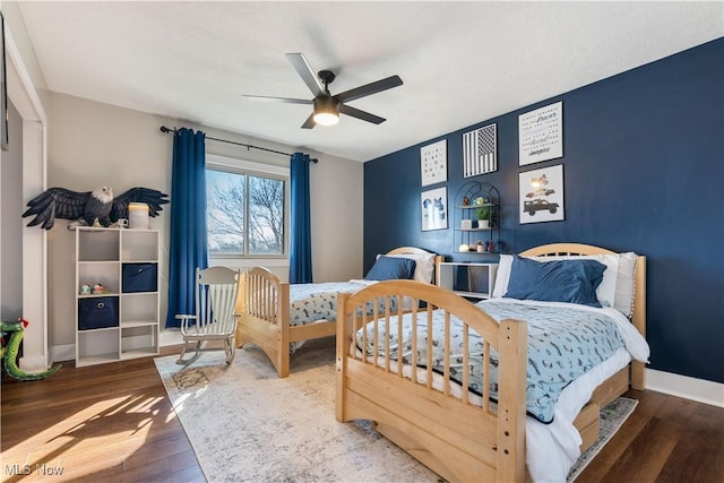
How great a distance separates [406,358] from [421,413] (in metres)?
0.27

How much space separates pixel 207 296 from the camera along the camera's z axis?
3771 millimetres

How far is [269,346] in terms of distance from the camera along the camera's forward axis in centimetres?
301

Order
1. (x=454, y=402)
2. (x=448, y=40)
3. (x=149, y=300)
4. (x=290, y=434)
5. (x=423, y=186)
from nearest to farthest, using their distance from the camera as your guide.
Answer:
(x=454, y=402) → (x=290, y=434) → (x=448, y=40) → (x=149, y=300) → (x=423, y=186)

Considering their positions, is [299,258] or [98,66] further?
[299,258]

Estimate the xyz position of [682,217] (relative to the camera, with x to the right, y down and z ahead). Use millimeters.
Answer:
(2364, -175, 2500)

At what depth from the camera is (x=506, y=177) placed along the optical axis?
364cm

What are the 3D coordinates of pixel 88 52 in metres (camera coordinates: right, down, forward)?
(-2.11, -1.46, 2.62)

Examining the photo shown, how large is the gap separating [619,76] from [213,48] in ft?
10.8

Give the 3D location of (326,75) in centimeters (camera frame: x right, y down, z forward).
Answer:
(-29, -136, 277)

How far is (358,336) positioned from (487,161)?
8.97ft

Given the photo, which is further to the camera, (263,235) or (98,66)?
(263,235)

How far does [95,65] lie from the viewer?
279 centimetres

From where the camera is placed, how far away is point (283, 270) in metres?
4.78

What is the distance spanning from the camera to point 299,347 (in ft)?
10.7

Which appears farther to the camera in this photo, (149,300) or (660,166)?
(149,300)

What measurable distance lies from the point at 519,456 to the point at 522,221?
2.70m

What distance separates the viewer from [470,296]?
12.2 feet

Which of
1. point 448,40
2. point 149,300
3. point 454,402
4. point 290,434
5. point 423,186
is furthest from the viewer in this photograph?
point 423,186

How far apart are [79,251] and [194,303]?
3.84 ft

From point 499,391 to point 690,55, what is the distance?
2975 mm

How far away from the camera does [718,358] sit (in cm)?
235

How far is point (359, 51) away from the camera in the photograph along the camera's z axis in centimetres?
253
